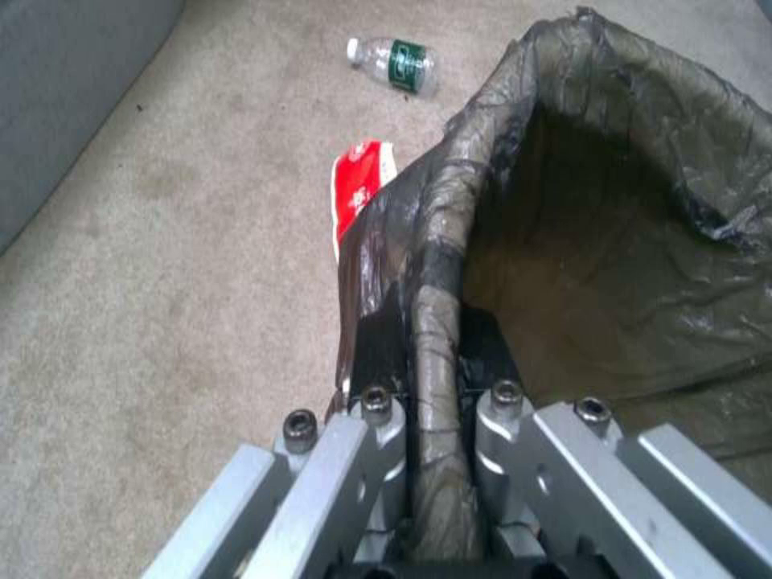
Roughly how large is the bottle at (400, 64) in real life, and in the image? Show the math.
Physical span ≈ 17.9 cm
Endpoints: (346, 50), (437, 75)
Apparent span = √((437 - 346)² + (75 - 50)²) = 94 px
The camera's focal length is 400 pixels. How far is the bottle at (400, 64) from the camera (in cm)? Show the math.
Depth = focal length · physical span / apparent span = 400 · 17.9 / 94 = 76.2 cm
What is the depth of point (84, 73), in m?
0.58
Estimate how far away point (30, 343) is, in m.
0.44
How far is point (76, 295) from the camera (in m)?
0.48
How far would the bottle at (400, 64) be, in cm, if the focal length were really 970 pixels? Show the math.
Depth = focal length · physical span / apparent span = 970 · 17.9 / 94 = 184.7 cm
